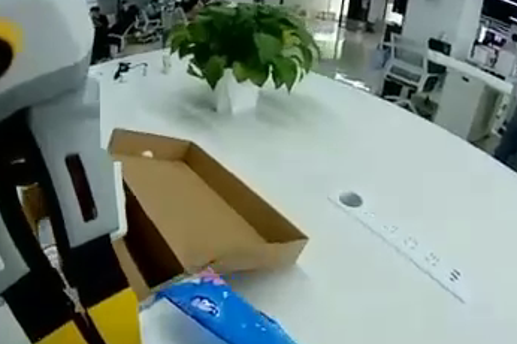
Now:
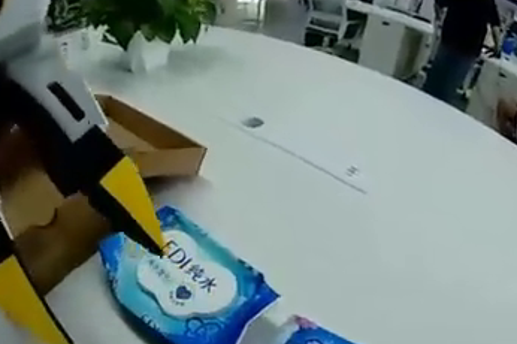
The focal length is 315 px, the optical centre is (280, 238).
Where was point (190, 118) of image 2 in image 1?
[284, 185]
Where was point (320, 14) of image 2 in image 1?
[401, 63]
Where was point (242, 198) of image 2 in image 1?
[343, 301]
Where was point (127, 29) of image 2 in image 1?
[217, 65]
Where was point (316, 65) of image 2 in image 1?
[411, 131]
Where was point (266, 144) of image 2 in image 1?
[367, 230]
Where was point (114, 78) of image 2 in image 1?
[198, 116]
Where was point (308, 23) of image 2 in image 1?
[388, 71]
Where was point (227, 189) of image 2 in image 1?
[327, 287]
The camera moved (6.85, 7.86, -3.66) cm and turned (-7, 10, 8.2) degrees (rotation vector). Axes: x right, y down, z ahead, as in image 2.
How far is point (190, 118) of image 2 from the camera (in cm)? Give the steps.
Match in image 1: (284, 185)
Lens distortion: too large to triangulate
Depth ~ 55.5 cm
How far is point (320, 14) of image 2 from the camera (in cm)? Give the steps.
Match in image 1: (401, 63)
Lens distortion: too large to triangulate
Depth ~ 273.1 cm
